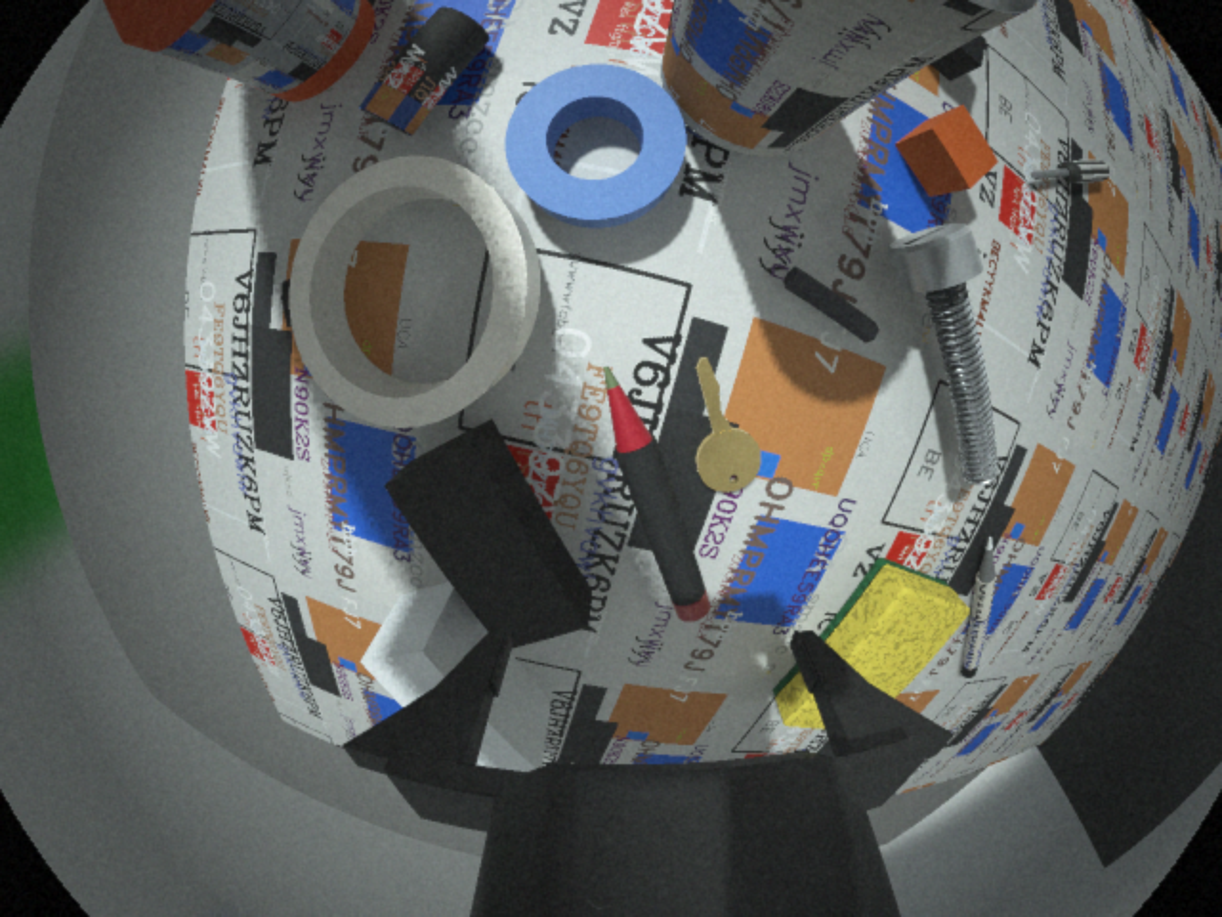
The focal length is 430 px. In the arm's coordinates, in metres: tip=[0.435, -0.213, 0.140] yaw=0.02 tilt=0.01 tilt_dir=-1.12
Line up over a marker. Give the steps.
Marker: at (655, 505)
Where the gripper would land: (643, 513)
Error right in the image ≈ 0.004 m
Error up in the image ≈ 0.005 m
Image right, in the arm's axes = (cos(yaw), sin(yaw)) = (cos(0.02), sin(0.02)) = (1.000, 0.020)
Image up, in the arm's axes = (-sin(yaw), cos(yaw)) = (-0.020, 1.000)
Move = error right · image right + error up · image up = 0.004 · (1.000, 0.020) + 0.005 · (-0.020, 1.000) = (0.004, 0.005) m
New position = tip + move = (0.435, -0.213) + (0.004, 0.005) = (0.439, -0.208) m
Distance to move = √(0.004² + 0.005²) = 0.006 m
Lined up to begin with (within 0.02 m)? 0.006 < 0.02, so yes
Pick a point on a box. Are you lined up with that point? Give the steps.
Box: at (493, 537)
Where the gripper would land: (643, 513)
Error right in the image ≈ -0.057 m
Error up in the image ≈ -0.005 m
Image right, in the arm's axes = (cos(yaw), sin(yaw)) = (cos(0.02), sin(0.02)) = (1.000, 0.020)
Image up, in the arm's axes = (-sin(yaw), cos(yaw)) = (-0.020, 1.000)
Move = error right · image right + error up · image up = -0.057 · (1.000, 0.020) + (-0.005) · (-0.020, 1.000) = (-0.057, -0.006) m
New position = tip + move = (0.435, -0.213) + (-0.057, -0.006) = (0.378, -0.219) m
Distance to move = √((-0.057)² + (-0.006)²) = 0.057 m
Lined up (within 0.02 m)? 0.057 ≥ 0.02, so no
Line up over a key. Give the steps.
Key: at (724, 442)
Where the gripper would land: (643, 513)
Error right in the image ≈ 0.032 m
Error up in the image ≈ 0.026 m
Image right, in the arm's axes = (cos(yaw), sin(yaw)) = (cos(0.02), sin(0.02)) = (1.000, 0.020)
Image up, in the arm's axes = (-sin(yaw), cos(yaw)) = (-0.020, 1.000)
Move = error right · image right + error up · image up = 0.032 · (1.000, 0.020) + 0.026 · (-0.020, 1.000) = (0.031, 0.027) m
New position = tip + move = (0.435, -0.213) + (0.031, 0.027) = (0.466, -0.186) m
Distance to move = √(0.031² + 0.027²) = 0.041 m
Lined up to begin with (within 0.02 m)? 0.041 ≥ 0.02, so no
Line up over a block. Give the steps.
Block: at (434, 648)
Where the gripper would land: (643, 513)
Error right in the image ≈ -0.086 m
Error up in the image ≈ -0.053 m
Image right, in the arm's axes = (cos(yaw), sin(yaw)) = (cos(0.02), sin(0.02)) = (1.000, 0.020)
Image up, in the arm's axes = (-sin(yaw), cos(yaw)) = (-0.020, 1.000)
Move = error right · image right + error up · image up = -0.086 · (1.000, 0.020) + (-0.053) · (-0.020, 1.000) = (-0.085, -0.055) m
New position = tip + move = (0.435, -0.213) + (-0.085, -0.055) = (0.350, -0.268) m
Distance to move = √((-0.085)² + (-0.055)²) = 0.101 m
Lined up to begin with (within 0.02 m)? 0.101 ≥ 0.02, so no
